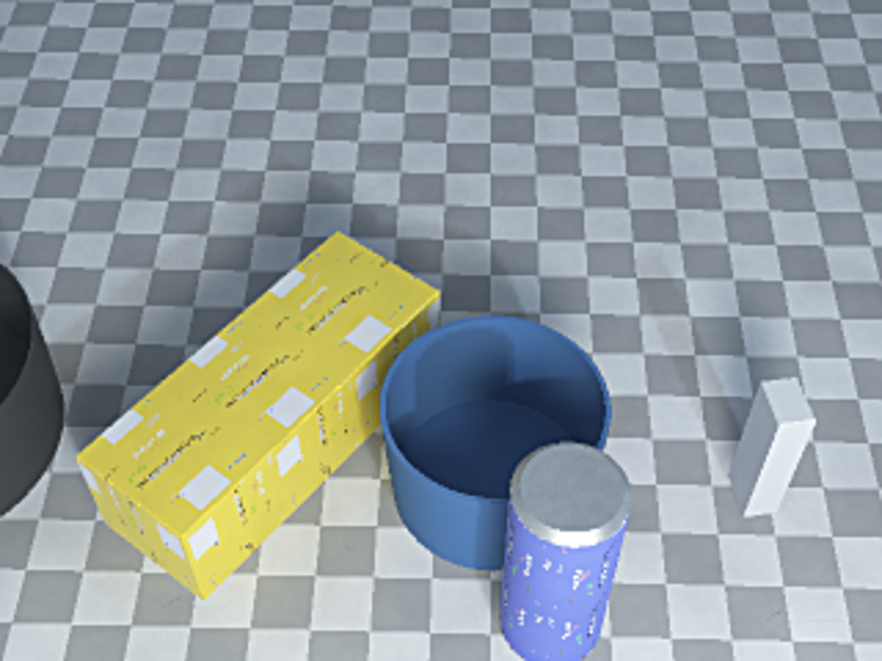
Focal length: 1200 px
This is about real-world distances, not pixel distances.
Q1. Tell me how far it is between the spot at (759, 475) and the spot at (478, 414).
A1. approx. 0.163 m

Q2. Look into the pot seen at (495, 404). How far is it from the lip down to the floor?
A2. approx. 0.069 m

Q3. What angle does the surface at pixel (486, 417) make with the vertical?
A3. approx. 90 deg

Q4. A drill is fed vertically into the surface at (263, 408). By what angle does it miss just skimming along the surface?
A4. approx. 90 deg

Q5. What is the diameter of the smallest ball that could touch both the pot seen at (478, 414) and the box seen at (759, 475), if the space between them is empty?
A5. approx. 0.075 m

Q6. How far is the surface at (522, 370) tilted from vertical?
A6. approx. 3 deg

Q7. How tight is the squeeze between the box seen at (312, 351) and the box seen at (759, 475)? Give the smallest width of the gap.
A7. approx. 0.182 m

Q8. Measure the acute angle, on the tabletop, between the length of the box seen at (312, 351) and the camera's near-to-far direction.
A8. approx. 38 deg

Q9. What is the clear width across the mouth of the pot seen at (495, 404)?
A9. approx. 0.113 m

